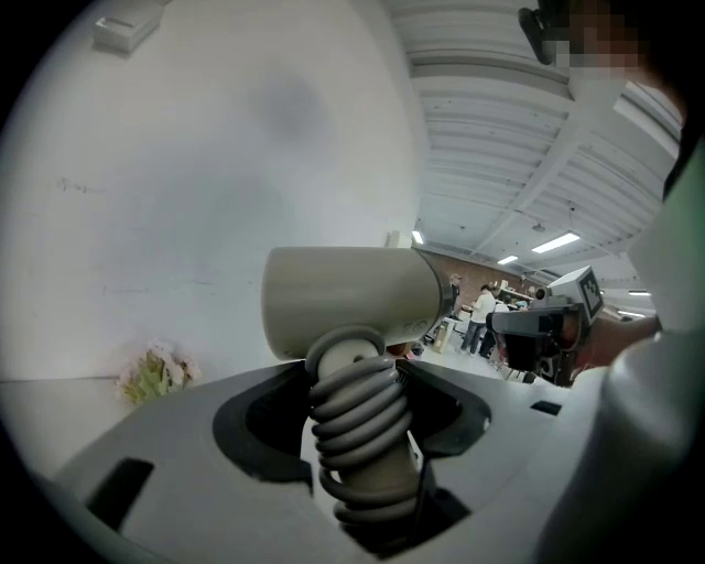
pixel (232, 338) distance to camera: 0.359 m
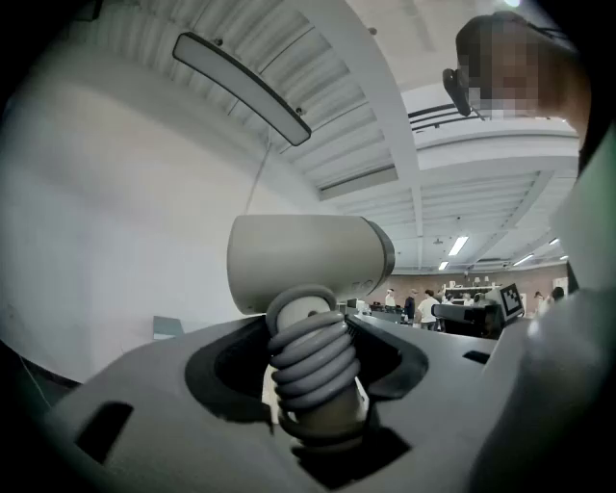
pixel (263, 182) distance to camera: 1.396 m
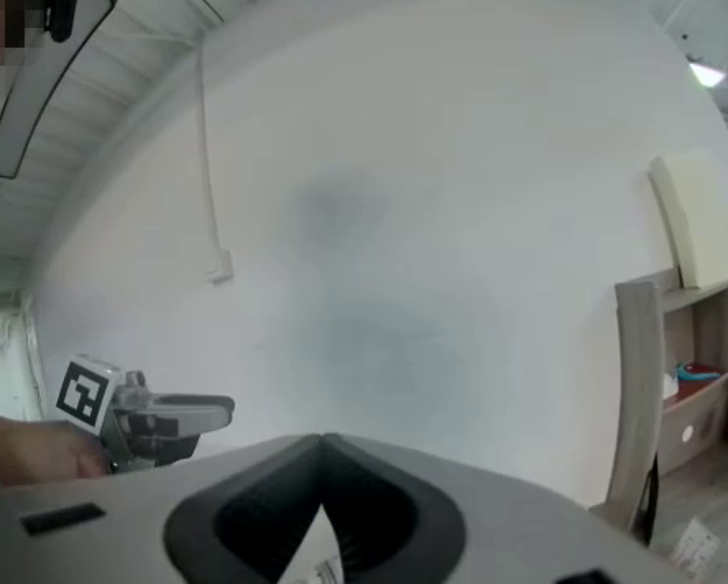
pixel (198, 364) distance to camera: 0.697 m
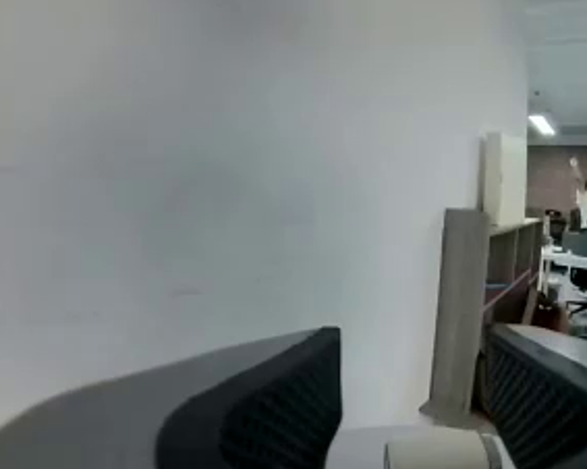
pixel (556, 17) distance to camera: 1.512 m
